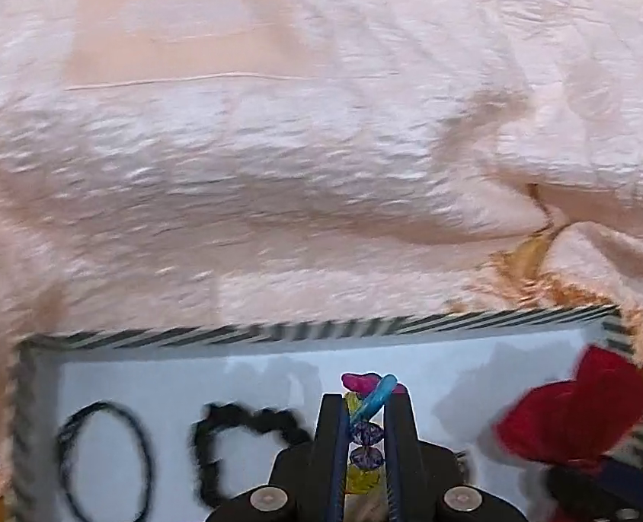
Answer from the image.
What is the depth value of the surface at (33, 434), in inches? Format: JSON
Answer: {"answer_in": 6.9}
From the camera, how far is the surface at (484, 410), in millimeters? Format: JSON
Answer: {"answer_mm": 235}
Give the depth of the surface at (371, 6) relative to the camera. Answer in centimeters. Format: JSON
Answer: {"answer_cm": 23.0}
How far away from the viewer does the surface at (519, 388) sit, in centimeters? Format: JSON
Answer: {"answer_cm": 24.4}
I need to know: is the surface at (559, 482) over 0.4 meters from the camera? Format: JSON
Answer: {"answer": false}
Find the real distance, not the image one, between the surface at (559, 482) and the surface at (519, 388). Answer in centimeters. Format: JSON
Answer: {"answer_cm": 7.6}
